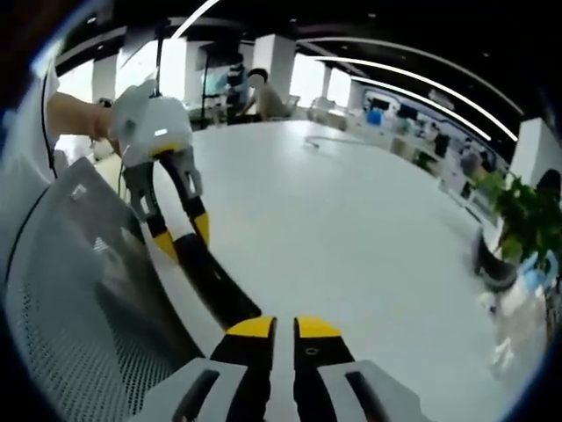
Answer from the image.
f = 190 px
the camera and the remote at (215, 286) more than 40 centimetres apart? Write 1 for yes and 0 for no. 0
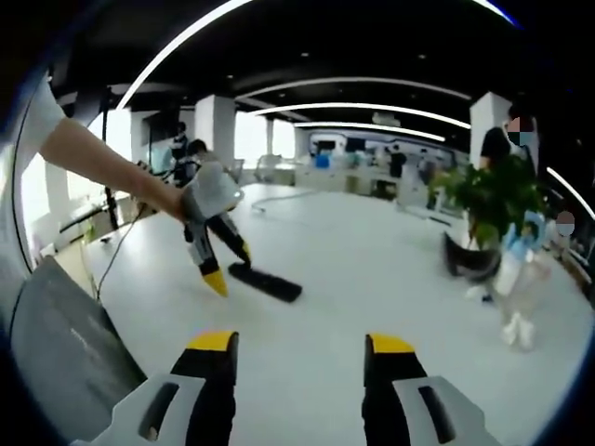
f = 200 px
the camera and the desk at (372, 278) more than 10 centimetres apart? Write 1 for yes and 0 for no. 1
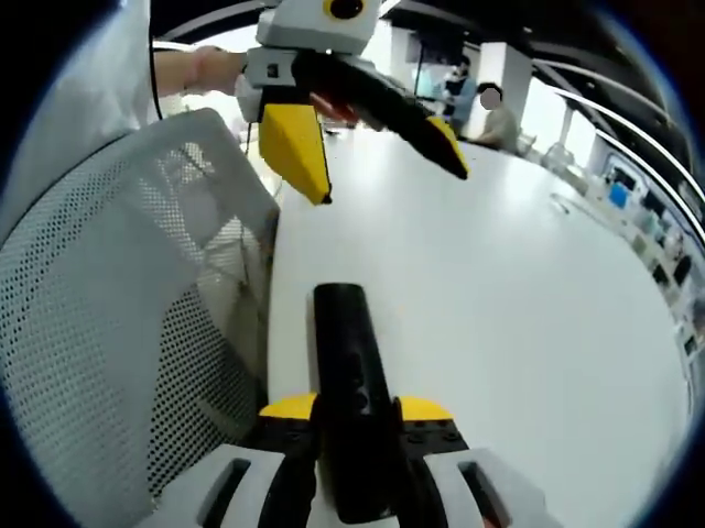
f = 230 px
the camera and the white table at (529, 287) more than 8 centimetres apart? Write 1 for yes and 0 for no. 1
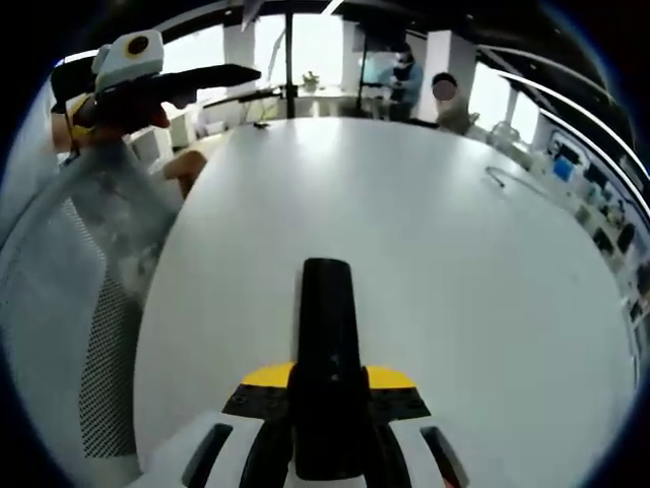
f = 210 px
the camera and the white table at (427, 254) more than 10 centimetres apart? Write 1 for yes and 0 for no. 1
